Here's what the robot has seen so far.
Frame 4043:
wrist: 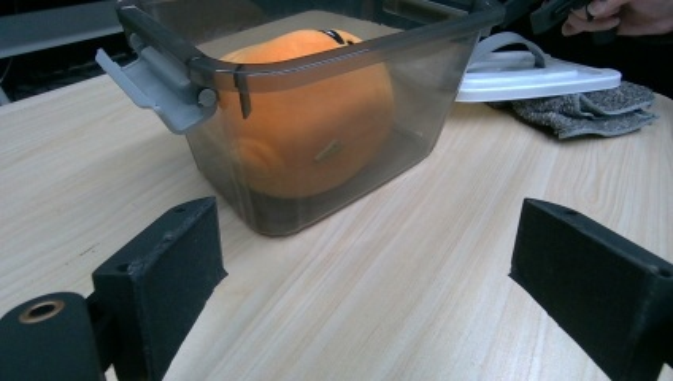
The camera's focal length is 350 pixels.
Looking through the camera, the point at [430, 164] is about 31.6 centimeters away.
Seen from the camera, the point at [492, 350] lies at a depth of 19.1 centimeters.
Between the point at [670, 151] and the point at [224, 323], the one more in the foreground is the point at [224, 323].
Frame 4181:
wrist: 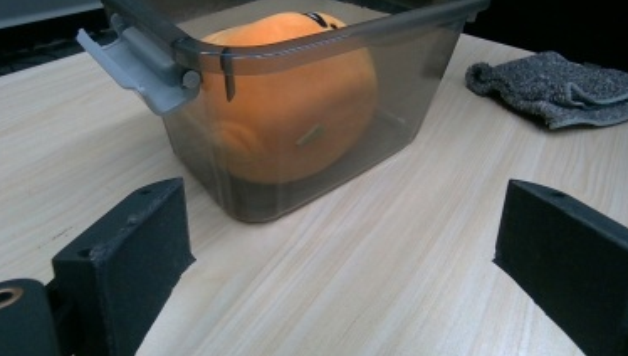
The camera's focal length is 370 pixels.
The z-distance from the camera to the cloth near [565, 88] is 37.6 centimeters.
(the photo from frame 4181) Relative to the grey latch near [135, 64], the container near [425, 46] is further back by 5.3 centimeters.
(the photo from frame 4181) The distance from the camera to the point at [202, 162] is 24.2 centimeters.
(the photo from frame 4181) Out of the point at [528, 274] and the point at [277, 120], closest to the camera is the point at [528, 274].
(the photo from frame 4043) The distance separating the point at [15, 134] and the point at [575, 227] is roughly 44.0 centimeters.
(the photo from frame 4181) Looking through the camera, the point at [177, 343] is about 18.8 centimeters away.
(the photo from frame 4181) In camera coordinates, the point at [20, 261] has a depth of 21.7 centimeters.
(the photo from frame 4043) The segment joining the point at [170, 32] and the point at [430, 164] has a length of 22.9 centimeters.
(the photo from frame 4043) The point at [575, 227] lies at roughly 7.5 centimeters from the camera.
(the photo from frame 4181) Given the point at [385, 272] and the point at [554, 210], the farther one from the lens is the point at [385, 272].
